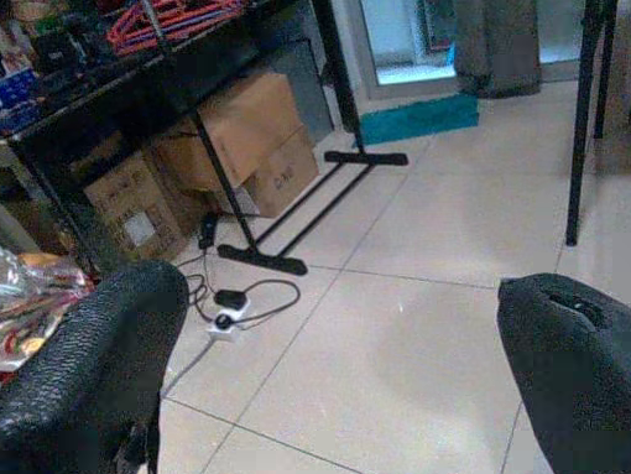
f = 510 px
**Question:** Would you say the dark metal rack at <150, 58> or the spot at <130, 235> is farther from the camera?
**Answer:** spot at <130, 235>

**Question:** Less than 1.5 metres between the lens and the spot at <9, 262>?
**Answer:** Yes.

**Question:** How far off is the spot at <583, 352> from the dark metal rack at <150, 58> (meters)? Digits only.
**Answer:** 1.31

**Question:** Going by depth from the camera, is the spot at <184, 253> the nearer one relative to the spot at <583, 207>?
**Answer:** No.

**Question:** Of the two, the spot at <257, 261> and the spot at <583, 352>, which one is farther back?
**Answer:** spot at <257, 261>

**Question:** Estimate how far from the lens the spot at <136, 281> is. Answer in meters. Digits only.
**Answer:** 0.08

**Question:** Measure the spot at <184, 253> to the spot at <130, 235>, straight line. Answer in meters. Digits only.
**Answer:** 0.21

**Question:** Give the 3D distance separating the spot at <9, 262> and the spot at <257, 261>. Answer in meters. Digits only.
**Answer:** 0.66

